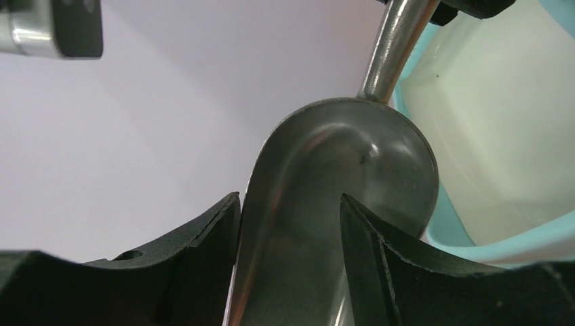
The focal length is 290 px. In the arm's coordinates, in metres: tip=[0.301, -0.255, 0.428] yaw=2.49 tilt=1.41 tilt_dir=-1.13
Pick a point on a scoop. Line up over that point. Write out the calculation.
Scoop: pixel (346, 147)
Going straight down, the gripper lands at: (290, 200)
Gap right in the picture ~ -0.001 m
Gap up in the picture ~ 0.027 m
Picture right, in the arm's axes = (cos(yaw), sin(yaw)) = (cos(2.49), sin(2.49)) = (-0.795, 0.606)
Picture up, in the arm's axes = (-sin(yaw), cos(yaw)) = (-0.606, -0.795)
Move = gap right * picture right + gap up * picture up = -0.001 * (-0.795, 0.606) + 0.027 * (-0.606, -0.795) = (-0.016, -0.022) m
Target = tip + move = (0.301, -0.255) + (-0.016, -0.022) = (0.285, -0.277) m
Distance to move = sqrt((-0.016)**2 + (-0.022)**2) = 0.027 m
Already lined up (within 0.02 m)? 0.027 >= 0.02, so no
